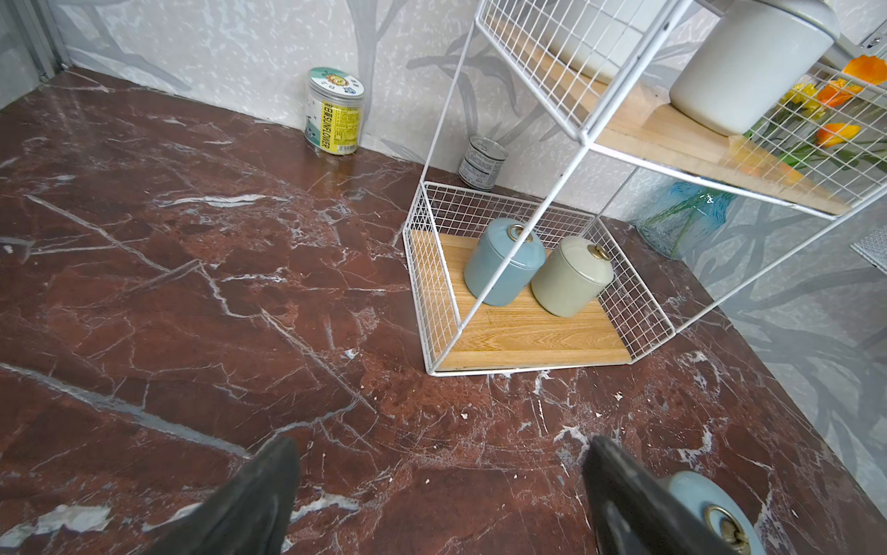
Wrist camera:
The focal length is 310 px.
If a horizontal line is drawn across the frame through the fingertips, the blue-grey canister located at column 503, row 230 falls above it.
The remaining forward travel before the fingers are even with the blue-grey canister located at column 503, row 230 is 27.0 centimeters.
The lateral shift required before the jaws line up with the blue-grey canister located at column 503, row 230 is 7.0 centimeters right.
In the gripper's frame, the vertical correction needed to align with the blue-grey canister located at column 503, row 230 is 2.6 centimeters down.
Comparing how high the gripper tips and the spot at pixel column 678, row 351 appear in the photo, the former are lower.
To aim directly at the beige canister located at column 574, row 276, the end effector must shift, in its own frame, down.
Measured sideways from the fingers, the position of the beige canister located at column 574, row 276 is 16.0 centimeters right.
